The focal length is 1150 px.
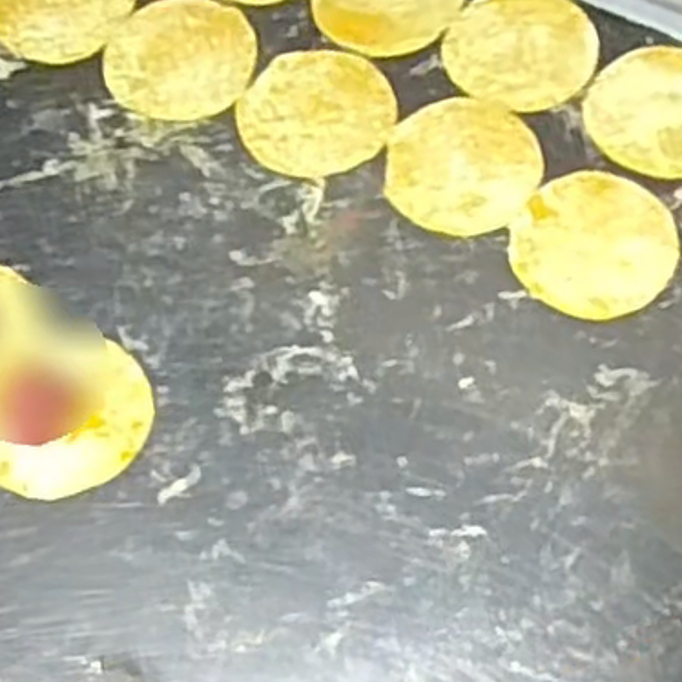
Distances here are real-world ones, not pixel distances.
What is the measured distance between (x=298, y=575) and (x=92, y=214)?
0.22m

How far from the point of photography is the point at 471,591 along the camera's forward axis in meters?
0.50

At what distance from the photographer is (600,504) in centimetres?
52.0

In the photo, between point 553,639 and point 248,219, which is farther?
point 248,219

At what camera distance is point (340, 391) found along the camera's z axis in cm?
55.1

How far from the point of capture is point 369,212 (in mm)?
596

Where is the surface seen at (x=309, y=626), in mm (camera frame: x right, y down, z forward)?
(-14, 124, 498)

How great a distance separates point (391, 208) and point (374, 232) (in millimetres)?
16

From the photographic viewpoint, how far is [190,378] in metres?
0.56

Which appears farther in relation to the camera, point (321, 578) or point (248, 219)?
point (248, 219)

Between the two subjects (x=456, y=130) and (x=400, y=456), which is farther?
(x=456, y=130)

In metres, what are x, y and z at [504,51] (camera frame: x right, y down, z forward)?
(0.090, -0.159, 0.641)

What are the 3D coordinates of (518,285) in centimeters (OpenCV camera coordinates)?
(8.9, -2.8, 57.5)

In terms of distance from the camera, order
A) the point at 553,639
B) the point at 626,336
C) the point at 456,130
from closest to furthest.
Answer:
the point at 553,639
the point at 626,336
the point at 456,130

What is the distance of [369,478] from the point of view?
0.53m

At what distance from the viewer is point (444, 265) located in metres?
0.58

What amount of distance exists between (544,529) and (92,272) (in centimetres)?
25.5

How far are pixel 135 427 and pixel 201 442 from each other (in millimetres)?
33

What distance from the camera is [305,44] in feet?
2.12

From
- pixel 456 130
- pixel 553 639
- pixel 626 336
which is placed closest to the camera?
pixel 553 639

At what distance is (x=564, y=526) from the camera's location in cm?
51.6

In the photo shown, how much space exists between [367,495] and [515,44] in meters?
0.28

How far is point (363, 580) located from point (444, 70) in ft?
0.95
